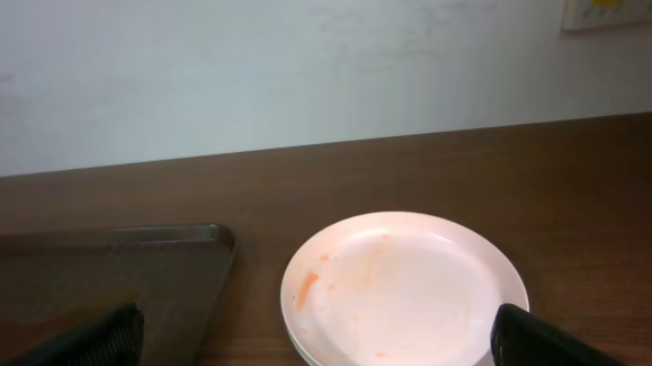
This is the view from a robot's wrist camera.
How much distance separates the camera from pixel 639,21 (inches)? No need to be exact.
20 inches
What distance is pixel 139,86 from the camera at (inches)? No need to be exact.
23 inches
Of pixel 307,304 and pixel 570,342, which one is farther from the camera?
pixel 307,304
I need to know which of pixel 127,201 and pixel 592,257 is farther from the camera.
pixel 127,201
